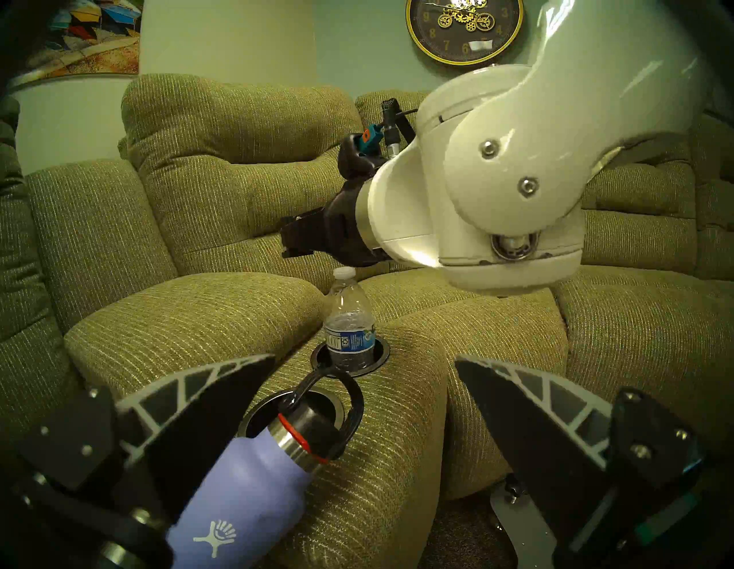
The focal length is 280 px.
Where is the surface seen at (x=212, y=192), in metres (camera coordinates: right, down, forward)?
(-0.357, -0.211, 0.619)

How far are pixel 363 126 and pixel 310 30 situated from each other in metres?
1.146

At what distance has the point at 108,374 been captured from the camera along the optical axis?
245mm

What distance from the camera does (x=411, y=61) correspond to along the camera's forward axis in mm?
1356

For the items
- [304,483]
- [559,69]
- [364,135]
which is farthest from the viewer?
[364,135]

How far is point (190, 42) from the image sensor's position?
86.0cm

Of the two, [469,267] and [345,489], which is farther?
[345,489]

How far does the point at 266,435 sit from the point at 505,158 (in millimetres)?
201

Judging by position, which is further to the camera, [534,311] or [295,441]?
[534,311]

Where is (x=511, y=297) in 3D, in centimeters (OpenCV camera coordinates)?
(34.7, 3.4, 64.1)

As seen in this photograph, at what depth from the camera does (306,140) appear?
0.820 m

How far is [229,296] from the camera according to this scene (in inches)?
15.08

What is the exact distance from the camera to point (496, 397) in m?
0.085

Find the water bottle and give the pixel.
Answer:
(349, 326)

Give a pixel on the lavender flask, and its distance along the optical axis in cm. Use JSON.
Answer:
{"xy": [247, 488], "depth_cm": 14.4}

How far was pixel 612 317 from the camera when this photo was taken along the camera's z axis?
51.9 centimetres

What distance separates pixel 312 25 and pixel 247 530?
7.196 ft

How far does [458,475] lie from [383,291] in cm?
44.3

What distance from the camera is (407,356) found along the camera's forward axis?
1.198ft
